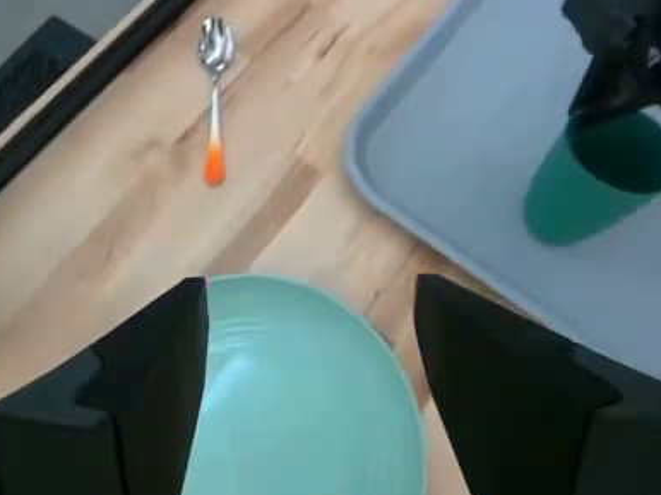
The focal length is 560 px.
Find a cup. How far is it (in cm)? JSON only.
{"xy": [613, 163], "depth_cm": 40.3}
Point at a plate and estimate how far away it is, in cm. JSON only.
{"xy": [309, 441], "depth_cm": 41.3}
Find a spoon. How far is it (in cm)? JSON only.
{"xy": [216, 36], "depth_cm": 53.9}
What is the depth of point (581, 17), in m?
0.32
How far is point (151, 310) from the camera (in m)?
0.09
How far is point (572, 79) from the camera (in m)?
0.52
